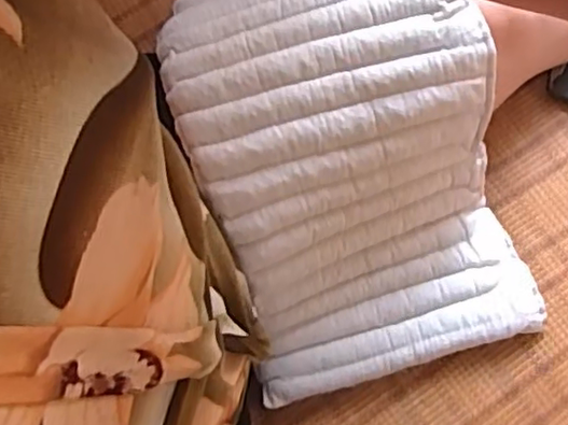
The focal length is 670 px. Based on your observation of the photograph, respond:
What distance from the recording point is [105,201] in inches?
10.58

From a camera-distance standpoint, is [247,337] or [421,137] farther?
[421,137]

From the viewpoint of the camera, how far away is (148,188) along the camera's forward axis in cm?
29.6

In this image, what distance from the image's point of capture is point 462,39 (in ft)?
1.453

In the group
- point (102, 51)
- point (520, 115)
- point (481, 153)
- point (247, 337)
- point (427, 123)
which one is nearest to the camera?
point (102, 51)

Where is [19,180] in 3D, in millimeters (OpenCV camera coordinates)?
(-85, -11, 230)

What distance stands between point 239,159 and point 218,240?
5.4cm

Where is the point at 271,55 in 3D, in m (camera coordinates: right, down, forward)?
(-0.007, -0.105, 0.444)

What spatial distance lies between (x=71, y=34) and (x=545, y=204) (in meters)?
0.426

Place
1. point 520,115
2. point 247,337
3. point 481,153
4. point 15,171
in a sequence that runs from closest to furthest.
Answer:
point 15,171 < point 247,337 < point 481,153 < point 520,115

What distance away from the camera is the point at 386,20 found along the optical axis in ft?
1.456

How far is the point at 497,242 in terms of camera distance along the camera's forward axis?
0.529 metres

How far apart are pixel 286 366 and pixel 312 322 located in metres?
0.038

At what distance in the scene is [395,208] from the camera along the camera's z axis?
0.494m

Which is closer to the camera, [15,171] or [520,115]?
[15,171]

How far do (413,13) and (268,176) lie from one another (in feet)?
0.484

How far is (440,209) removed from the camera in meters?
0.516

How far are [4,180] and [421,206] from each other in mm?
341

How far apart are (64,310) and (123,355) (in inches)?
1.29

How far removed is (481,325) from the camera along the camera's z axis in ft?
1.675

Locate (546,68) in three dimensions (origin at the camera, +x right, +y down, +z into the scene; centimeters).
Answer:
(22.5, -12.3, 54.9)

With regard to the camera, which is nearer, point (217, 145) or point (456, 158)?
point (217, 145)

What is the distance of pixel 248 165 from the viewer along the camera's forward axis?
1.447ft
